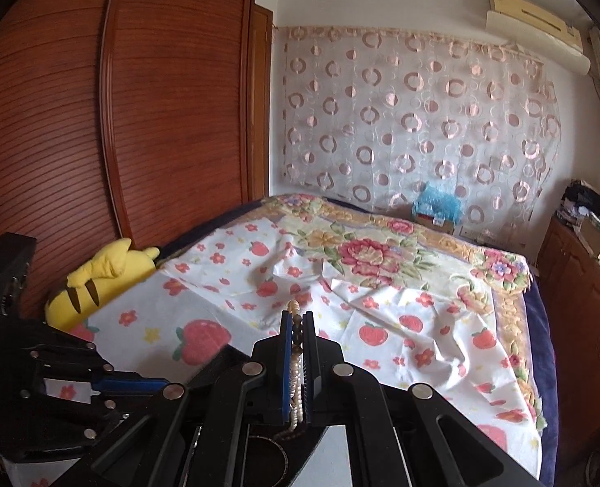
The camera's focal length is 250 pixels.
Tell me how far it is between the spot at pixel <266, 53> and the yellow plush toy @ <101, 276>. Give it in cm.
Estimated: 210.9 centimeters.
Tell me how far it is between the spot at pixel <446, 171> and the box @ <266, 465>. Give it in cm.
Estimated: 197.1 centimeters.
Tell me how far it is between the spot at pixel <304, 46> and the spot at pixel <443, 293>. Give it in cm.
Estimated: 205.6 centimeters.
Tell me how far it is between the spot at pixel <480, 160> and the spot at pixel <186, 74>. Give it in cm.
Estimated: 185.6 centimeters.
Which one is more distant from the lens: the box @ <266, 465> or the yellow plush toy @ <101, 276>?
The farther one is the yellow plush toy.
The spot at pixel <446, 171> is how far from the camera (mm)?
1601 millimeters from the camera.
